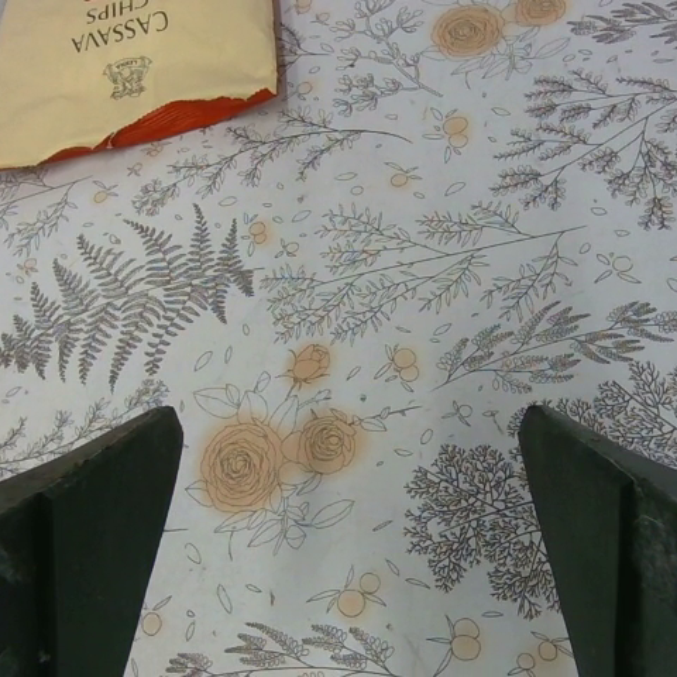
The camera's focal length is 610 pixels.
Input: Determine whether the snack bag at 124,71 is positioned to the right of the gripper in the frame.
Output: Nope
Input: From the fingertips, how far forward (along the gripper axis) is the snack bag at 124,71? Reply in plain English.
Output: The forward distance from the fingertips along the approach axis to the snack bag at 124,71 is 28.3 cm.
